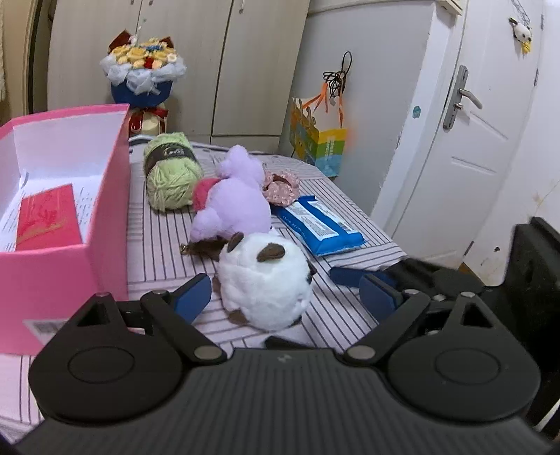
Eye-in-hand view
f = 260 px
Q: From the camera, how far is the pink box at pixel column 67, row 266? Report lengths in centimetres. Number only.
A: 8.9
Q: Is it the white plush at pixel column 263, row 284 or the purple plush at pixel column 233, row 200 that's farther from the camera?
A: purple plush
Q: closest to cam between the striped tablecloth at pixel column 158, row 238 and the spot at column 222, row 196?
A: spot at column 222, row 196
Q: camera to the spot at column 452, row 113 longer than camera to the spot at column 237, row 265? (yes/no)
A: yes
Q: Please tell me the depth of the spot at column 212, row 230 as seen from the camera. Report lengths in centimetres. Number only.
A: 20.8
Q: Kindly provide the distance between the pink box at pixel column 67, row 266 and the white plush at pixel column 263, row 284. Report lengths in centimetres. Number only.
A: 12.5
